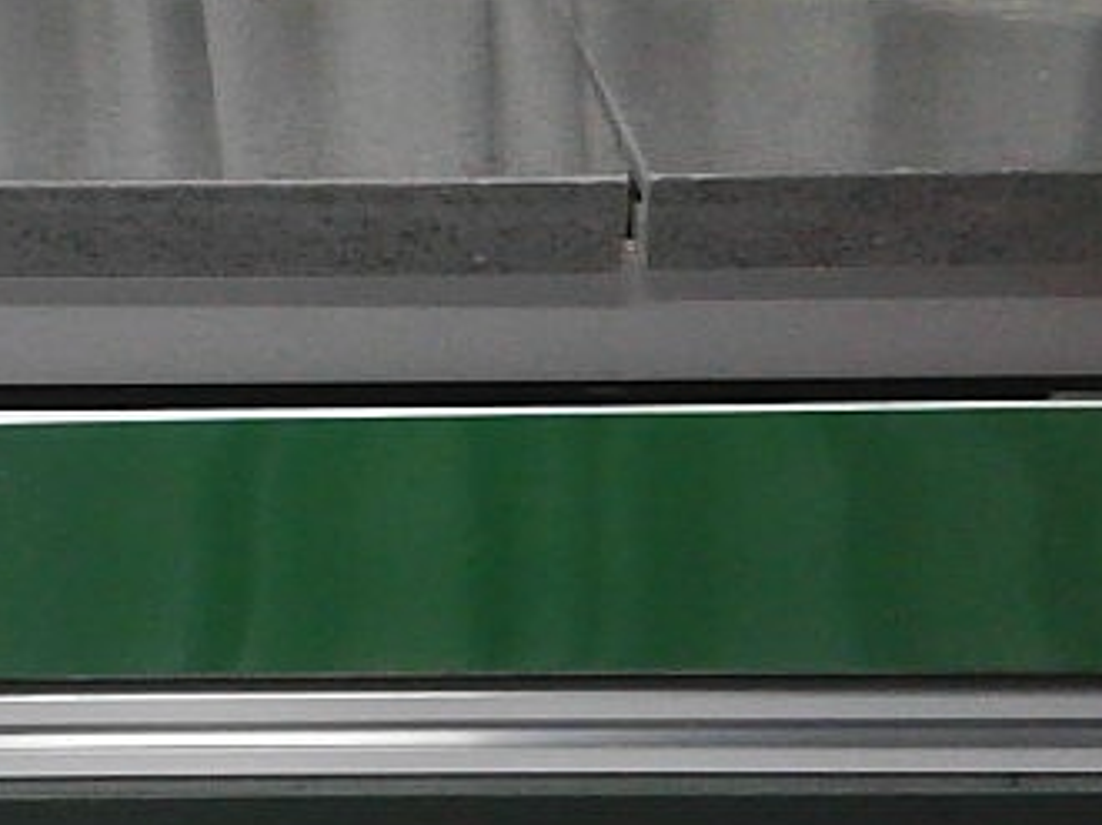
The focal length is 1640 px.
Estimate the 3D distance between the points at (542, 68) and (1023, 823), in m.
0.930
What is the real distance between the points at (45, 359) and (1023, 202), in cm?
39.8
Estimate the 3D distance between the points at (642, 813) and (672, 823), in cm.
0.9
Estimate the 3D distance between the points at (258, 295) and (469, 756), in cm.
37.3
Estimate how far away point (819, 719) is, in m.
0.345
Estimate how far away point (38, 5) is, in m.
1.293
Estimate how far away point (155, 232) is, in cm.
65.1
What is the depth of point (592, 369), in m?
0.686
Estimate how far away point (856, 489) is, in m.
0.416
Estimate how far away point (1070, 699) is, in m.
0.341
